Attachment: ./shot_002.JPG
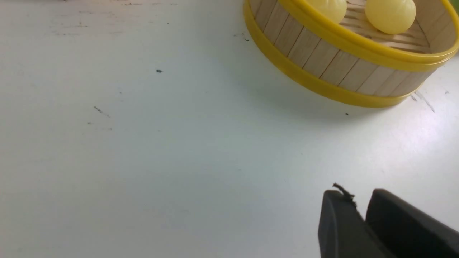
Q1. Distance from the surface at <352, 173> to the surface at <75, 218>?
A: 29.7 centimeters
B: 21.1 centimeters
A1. B

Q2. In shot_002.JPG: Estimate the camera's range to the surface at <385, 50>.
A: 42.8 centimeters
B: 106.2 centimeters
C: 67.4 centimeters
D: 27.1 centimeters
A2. D

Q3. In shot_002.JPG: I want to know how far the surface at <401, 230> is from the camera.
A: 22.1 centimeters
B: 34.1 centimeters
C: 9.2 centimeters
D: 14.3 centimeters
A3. C

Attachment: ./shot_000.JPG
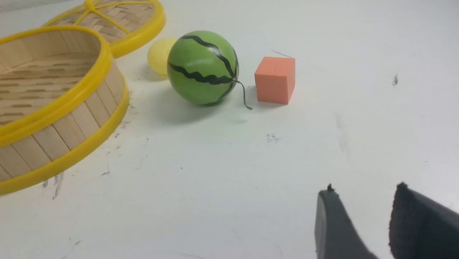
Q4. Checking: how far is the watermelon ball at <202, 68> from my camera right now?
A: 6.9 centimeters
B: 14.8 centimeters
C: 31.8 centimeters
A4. C

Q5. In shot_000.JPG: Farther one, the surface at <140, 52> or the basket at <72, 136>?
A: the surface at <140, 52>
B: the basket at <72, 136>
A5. A

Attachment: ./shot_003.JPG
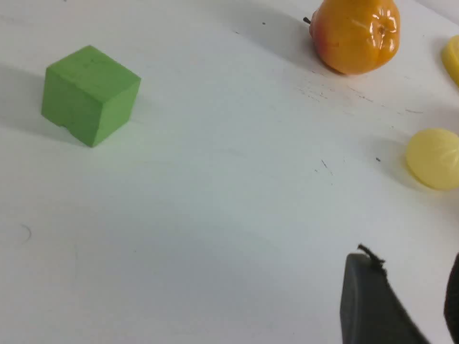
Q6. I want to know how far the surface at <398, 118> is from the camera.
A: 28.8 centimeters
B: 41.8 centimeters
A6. B

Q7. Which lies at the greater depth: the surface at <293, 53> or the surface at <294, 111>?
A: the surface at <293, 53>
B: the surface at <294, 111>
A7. A

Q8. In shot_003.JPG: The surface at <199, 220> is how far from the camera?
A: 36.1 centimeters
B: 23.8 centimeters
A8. B

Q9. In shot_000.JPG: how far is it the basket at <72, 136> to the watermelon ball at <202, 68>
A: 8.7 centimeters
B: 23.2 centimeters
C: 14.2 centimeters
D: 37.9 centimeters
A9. C

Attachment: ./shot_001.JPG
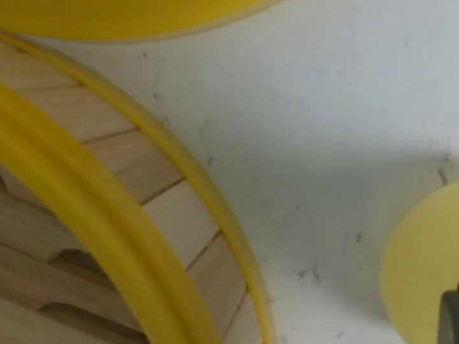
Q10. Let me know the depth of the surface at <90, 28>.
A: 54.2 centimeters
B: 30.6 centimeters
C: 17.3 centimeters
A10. C

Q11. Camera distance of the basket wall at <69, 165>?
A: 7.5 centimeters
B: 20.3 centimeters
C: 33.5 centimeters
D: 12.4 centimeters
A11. D

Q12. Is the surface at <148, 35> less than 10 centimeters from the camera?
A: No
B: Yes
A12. A

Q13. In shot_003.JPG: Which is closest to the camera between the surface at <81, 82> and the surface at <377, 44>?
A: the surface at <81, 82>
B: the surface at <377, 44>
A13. A

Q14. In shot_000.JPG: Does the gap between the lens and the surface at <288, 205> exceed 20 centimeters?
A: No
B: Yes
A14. B

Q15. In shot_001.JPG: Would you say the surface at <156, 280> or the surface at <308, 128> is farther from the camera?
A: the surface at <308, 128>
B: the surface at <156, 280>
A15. A

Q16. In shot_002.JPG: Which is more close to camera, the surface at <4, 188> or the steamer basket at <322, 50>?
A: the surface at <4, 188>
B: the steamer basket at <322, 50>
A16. A

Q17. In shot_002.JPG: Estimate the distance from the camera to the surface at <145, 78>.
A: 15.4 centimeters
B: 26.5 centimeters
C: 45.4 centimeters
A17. B

